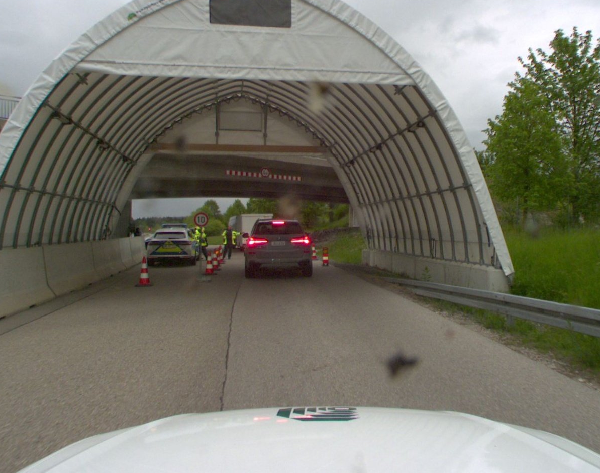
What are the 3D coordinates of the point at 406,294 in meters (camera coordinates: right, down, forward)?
(2.38, 1.27, 10.80)

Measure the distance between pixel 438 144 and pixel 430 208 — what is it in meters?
2.41

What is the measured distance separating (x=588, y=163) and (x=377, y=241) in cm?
1267

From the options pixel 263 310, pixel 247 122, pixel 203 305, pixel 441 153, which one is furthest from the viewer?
pixel 247 122

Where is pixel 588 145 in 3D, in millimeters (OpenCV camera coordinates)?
(13720, -4281, 22733)

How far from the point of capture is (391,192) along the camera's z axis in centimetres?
1598

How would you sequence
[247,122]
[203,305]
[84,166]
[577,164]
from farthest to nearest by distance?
[577,164]
[247,122]
[84,166]
[203,305]

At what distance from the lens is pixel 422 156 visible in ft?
41.2

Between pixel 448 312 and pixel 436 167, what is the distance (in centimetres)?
484

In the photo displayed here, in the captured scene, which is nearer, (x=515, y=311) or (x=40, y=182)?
(x=515, y=311)

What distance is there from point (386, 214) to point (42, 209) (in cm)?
1069

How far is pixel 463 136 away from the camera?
10121mm

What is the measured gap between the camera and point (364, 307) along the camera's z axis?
8.88m

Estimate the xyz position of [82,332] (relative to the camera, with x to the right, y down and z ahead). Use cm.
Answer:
(-313, 137, 714)

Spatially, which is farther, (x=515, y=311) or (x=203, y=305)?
(x=203, y=305)

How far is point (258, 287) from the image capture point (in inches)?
475

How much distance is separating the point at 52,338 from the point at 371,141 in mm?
11207

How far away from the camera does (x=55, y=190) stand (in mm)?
12390

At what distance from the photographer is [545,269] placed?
9.98 m

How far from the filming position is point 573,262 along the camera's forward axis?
9891mm

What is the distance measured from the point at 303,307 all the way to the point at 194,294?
3132 millimetres

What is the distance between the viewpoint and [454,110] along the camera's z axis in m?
10.1

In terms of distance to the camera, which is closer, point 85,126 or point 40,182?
point 40,182
